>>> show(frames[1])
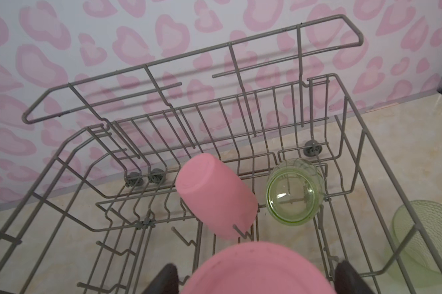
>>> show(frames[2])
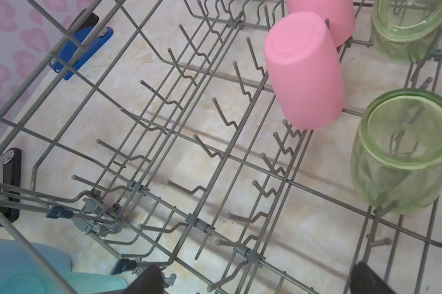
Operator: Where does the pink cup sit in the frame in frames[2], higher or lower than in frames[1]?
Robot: higher
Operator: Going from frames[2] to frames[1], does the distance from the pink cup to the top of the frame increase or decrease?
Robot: increase
